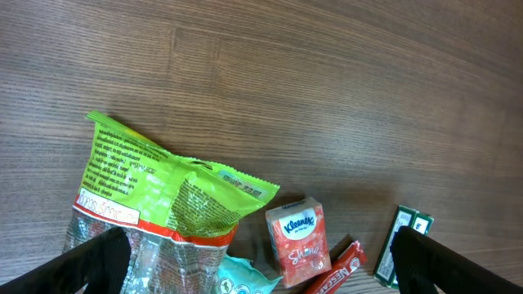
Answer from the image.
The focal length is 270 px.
The object referred to as the red packet @ [295, 220] is roughly 74 mm long.
The span of the red packet @ [295, 220] from edge to edge is 52 mm.
The teal packet @ [240, 280] has a depth from the camera of 232 mm.
